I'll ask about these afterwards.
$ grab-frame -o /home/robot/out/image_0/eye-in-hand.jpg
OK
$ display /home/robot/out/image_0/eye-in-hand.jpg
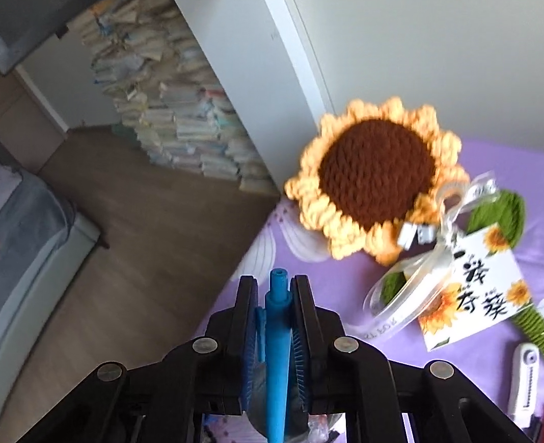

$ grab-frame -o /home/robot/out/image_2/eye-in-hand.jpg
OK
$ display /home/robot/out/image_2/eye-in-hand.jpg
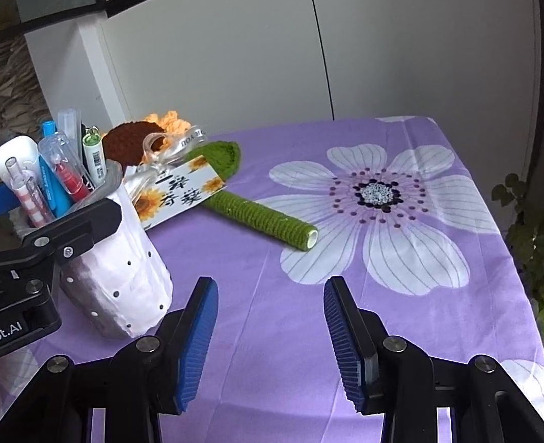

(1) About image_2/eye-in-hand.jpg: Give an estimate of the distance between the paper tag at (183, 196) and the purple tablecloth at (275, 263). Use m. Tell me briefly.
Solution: Straight line: 0.128 m.
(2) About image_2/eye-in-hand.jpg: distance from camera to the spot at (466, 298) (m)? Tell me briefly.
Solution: Looks like 0.183 m.
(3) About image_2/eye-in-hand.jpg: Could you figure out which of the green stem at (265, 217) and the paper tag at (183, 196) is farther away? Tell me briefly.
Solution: Farther: the paper tag
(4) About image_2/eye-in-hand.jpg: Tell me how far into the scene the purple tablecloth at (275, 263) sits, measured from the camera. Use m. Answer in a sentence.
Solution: That's 0.256 m.
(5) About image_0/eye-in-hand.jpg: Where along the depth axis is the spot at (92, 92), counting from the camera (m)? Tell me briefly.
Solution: 2.011 m from the camera.
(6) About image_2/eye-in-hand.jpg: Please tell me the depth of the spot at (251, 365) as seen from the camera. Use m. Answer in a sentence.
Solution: I'd estimate 0.185 m.
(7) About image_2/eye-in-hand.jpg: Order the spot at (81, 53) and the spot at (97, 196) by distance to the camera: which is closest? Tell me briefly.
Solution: Going with the spot at (97, 196).
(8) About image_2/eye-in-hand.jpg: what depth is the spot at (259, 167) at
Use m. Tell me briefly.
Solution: Roughly 0.393 m.
